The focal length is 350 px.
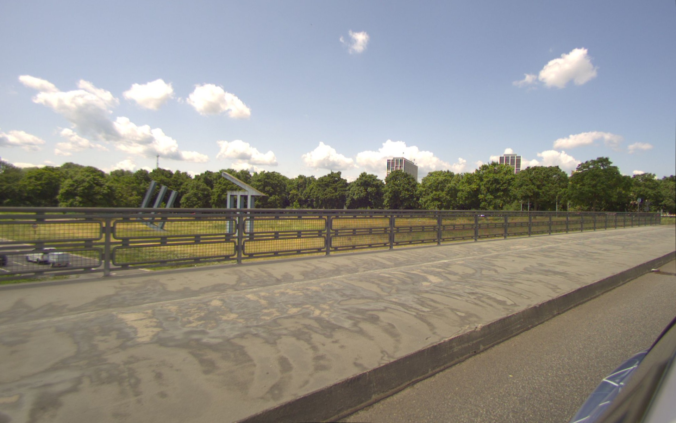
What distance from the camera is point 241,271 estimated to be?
36.3 m

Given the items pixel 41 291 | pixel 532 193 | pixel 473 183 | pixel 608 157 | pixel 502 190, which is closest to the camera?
pixel 41 291

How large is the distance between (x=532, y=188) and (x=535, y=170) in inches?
209

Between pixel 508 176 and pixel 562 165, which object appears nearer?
pixel 562 165

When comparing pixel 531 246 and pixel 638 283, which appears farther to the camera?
pixel 531 246

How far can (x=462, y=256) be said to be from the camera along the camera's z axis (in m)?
8.63

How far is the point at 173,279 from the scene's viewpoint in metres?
35.9

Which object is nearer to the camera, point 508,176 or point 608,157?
point 608,157

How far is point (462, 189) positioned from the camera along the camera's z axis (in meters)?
78.7

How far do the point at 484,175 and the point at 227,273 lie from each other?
61.2 meters

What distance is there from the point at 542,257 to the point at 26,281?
10.5 meters

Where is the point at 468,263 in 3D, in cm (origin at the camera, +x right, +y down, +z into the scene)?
(293, 118, 760)

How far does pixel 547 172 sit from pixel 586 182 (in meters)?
8.78

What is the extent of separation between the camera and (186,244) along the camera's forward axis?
20.4 ft

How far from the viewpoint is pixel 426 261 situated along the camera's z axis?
25.3 ft

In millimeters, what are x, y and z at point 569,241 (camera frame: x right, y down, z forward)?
(8558, 1197, 12663)

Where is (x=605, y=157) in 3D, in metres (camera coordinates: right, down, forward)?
(45.64, -8.02, 58.65)

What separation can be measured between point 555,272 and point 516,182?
72945 mm

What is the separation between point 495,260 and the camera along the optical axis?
8.08 m

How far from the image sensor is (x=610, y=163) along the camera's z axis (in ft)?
195

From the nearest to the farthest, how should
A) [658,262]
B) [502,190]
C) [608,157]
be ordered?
[658,262] < [608,157] < [502,190]

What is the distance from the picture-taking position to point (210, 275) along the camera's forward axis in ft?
123

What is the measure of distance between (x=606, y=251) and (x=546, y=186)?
64437mm
